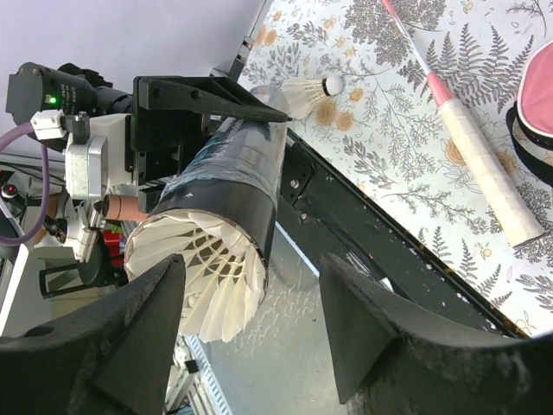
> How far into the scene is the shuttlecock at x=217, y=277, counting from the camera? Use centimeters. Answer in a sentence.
The shuttlecock at x=217, y=277 lies at roughly 17.7 centimeters from the camera.
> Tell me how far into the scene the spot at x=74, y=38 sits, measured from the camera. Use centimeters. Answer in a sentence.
From the viewpoint of this photo, the spot at x=74, y=38 is 64.9 centimeters away.
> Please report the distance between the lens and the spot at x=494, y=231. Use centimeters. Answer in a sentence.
The spot at x=494, y=231 is at a depth of 39.5 centimeters.
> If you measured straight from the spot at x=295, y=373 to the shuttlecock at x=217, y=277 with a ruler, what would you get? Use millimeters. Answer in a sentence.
The distance of the spot at x=295, y=373 from the shuttlecock at x=217, y=277 is about 457 millimeters.
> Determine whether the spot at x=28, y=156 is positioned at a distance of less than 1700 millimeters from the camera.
Yes.
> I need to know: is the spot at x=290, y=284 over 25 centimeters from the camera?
Yes.
